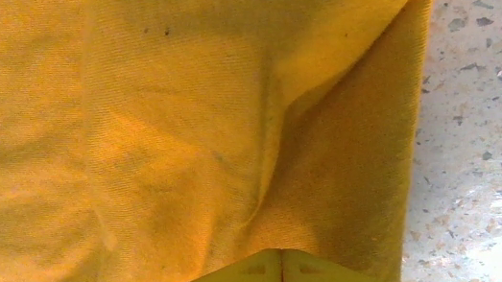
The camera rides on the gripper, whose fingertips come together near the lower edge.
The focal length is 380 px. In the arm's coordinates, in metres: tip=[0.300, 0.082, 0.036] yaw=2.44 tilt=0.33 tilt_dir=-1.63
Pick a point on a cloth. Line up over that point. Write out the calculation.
Cloth: pixel (195, 65)
Where the gripper would land: (290, 245)
Error right in the image: about -0.025 m
Error up in the image: about 0.050 m
Image right, in the arm's axes = (cos(yaw), sin(yaw)) = (cos(2.44), sin(2.44)) = (-0.764, 0.645)
Image up, in the arm's axes = (-sin(yaw), cos(yaw)) = (-0.645, -0.764)
Move = error right * image right + error up * image up = -0.025 * (-0.764, 0.645) + 0.050 * (-0.645, -0.764) = (-0.013, -0.054) m
Target = tip + move = (0.300, 0.082) + (-0.013, -0.054) = (0.287, 0.028) m
Length of the move = sqrt((-0.013)^2 + (-0.054)^2) = 0.056 m
Lined up before the move (within 0.02 m)? 0.056 >= 0.02, so no
